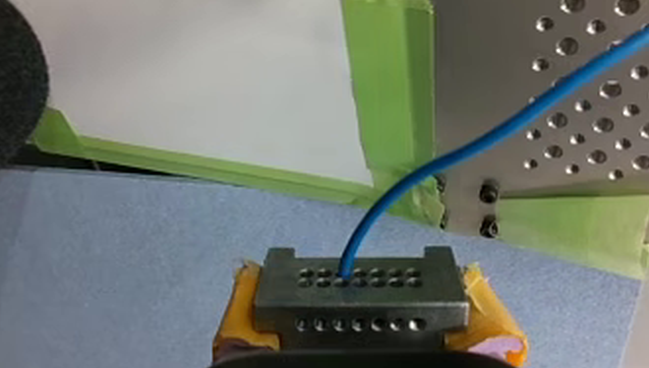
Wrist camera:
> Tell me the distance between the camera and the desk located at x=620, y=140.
28.1 centimeters
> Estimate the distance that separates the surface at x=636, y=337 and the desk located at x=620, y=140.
20.1 centimeters
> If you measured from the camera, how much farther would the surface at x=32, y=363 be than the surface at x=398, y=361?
55.7 centimeters
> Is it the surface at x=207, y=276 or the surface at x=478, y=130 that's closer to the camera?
the surface at x=478, y=130
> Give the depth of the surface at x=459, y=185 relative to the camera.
33.9 centimeters
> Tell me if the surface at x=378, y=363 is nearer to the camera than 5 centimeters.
no
